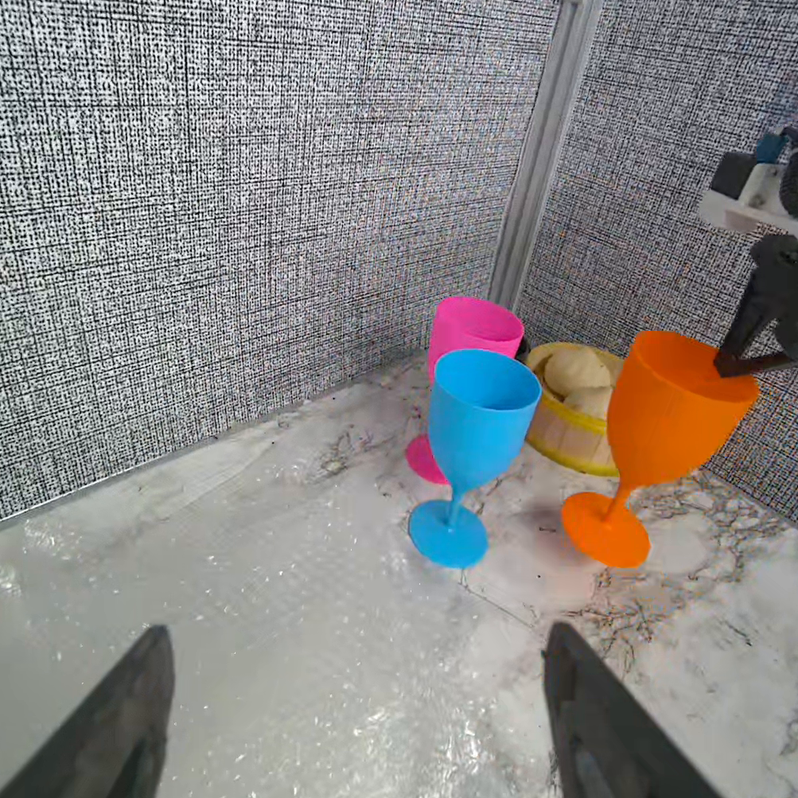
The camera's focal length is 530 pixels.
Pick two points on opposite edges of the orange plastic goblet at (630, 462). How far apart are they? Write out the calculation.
Real size ≈ 18.7 cm
Edge pixels: (574, 543), (711, 347)
Size in pixels = √((711 − 574)² + (543 − 347)²) = 239 px
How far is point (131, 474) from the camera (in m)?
0.505
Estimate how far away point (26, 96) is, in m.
0.373
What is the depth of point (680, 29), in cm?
59.5
